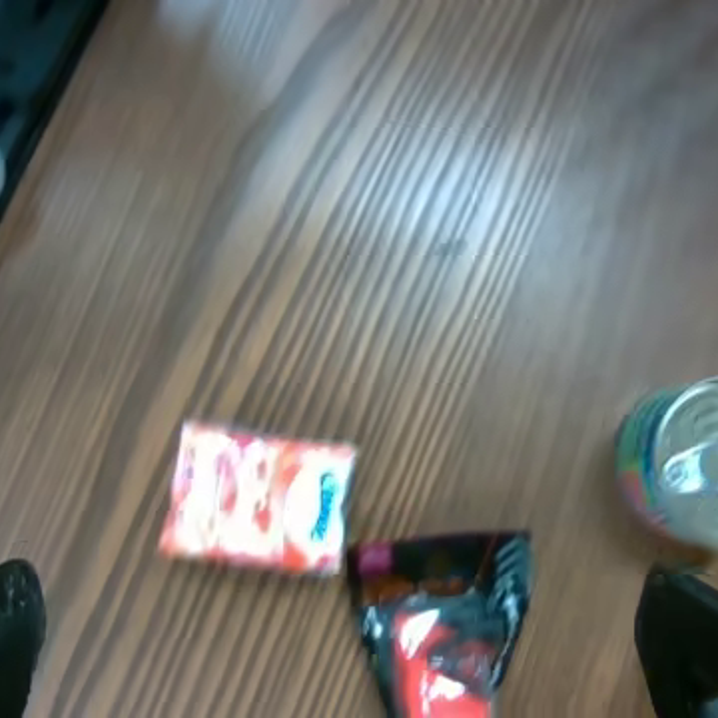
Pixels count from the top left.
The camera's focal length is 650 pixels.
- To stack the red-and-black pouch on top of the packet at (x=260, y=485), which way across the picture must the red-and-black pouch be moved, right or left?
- left
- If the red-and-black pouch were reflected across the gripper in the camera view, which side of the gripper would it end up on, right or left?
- left
